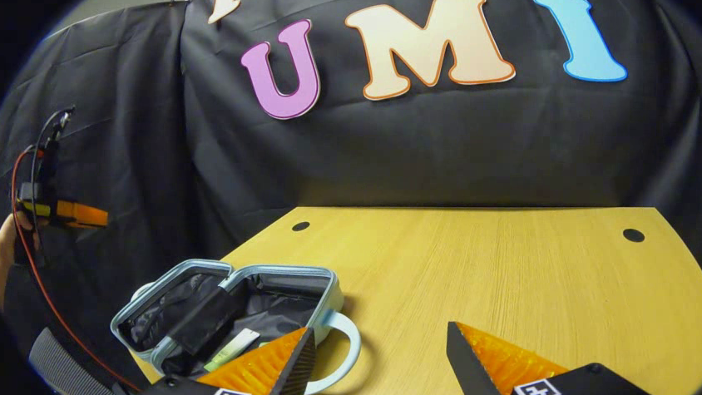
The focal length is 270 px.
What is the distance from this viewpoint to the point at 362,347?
335mm

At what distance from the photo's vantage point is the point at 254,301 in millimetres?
470

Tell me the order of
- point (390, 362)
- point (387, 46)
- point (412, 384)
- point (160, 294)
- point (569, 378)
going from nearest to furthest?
point (569, 378)
point (412, 384)
point (390, 362)
point (160, 294)
point (387, 46)

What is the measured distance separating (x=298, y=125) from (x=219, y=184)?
1.642 feet

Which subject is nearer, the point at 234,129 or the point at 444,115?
the point at 444,115

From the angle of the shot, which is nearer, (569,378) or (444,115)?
(569,378)

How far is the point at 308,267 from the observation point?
1.412 feet

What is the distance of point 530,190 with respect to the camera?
22.06 inches

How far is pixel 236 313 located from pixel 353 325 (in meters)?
0.251

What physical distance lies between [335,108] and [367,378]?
686mm

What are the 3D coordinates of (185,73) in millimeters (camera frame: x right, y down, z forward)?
(-739, -626, 884)

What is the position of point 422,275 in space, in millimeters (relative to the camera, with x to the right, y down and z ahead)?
(131, 165, 466)

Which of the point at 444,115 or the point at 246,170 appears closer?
the point at 444,115

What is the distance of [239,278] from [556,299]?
0.571m

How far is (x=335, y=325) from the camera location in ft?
1.090

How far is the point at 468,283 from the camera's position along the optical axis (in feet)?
1.336

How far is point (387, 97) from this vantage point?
624 millimetres

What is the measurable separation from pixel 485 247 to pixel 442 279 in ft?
0.449

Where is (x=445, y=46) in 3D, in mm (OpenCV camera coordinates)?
(209, -414, 511)

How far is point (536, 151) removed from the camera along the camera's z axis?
1.691ft

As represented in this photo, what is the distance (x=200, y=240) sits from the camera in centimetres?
104.1

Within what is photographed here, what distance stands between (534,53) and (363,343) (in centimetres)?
75.2

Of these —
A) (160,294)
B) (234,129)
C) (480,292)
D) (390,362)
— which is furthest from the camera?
(234,129)
